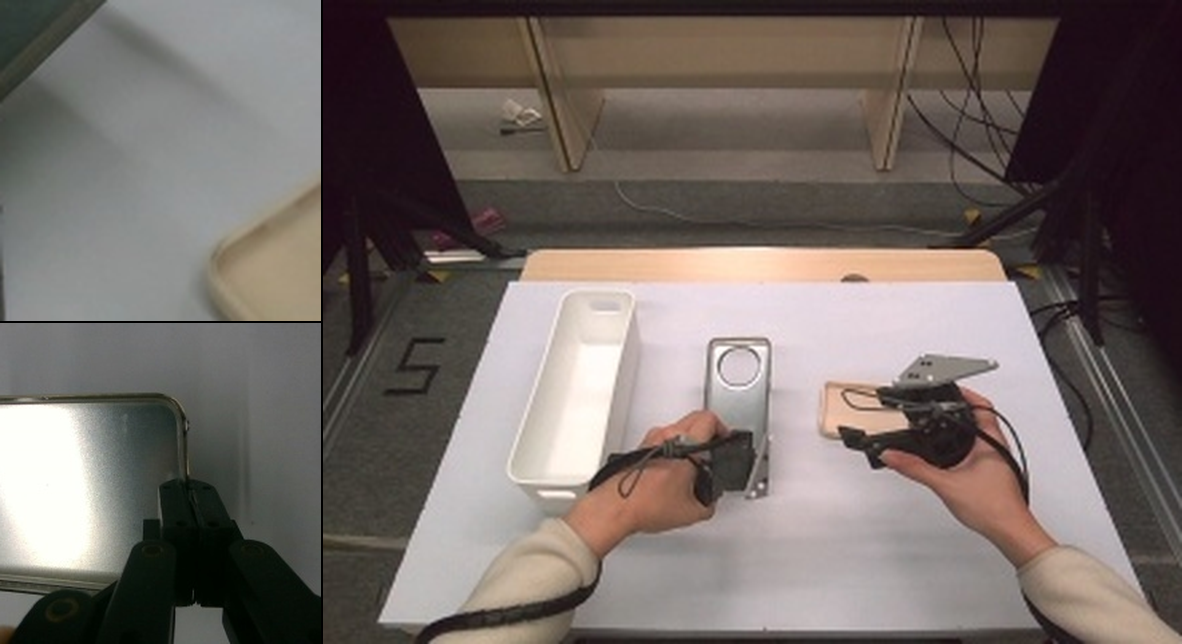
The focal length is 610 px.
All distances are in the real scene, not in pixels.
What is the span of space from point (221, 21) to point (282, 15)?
0.092 feet

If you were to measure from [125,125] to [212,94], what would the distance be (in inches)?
1.53

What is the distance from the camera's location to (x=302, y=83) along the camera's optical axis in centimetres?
25.6

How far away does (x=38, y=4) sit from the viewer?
0.673ft

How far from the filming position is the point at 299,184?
224mm

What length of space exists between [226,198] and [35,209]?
71 millimetres

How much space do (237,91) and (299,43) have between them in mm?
39

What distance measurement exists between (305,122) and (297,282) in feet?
0.231

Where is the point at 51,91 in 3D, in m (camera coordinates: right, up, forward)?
(-0.046, 0.029, 0.262)

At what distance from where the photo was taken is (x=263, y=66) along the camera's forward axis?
26.3 cm

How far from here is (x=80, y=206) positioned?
226mm

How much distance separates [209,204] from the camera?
0.223 meters

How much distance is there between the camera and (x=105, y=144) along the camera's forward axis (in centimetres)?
24.3

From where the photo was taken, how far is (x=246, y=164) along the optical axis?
0.763ft

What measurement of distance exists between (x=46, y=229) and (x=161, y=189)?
0.147ft

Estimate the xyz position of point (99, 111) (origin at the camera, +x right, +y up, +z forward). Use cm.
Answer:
(-2.5, 2.0, 25.4)

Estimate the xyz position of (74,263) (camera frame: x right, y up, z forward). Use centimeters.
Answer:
(-3.0, -3.6, 21.2)

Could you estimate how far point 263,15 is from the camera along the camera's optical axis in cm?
28.3
